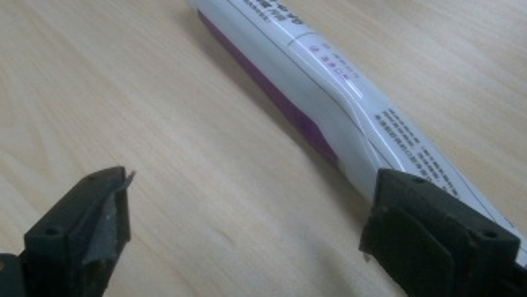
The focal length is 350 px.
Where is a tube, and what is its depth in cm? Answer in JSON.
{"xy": [354, 127], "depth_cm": 12.3}
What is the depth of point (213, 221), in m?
0.13
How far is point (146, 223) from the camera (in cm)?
13.4
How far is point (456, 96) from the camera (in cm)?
16.1
